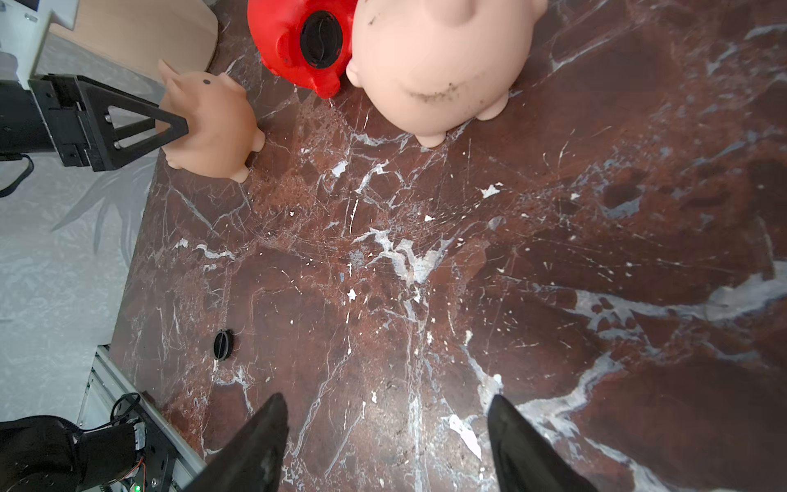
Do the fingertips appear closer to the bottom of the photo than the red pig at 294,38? yes
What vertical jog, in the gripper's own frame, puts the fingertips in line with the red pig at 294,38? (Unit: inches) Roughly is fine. 5 in up
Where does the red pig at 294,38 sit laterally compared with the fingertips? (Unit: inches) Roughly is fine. 3 in left
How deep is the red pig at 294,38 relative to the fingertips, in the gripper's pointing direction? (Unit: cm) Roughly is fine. about 24 cm
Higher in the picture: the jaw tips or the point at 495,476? the jaw tips
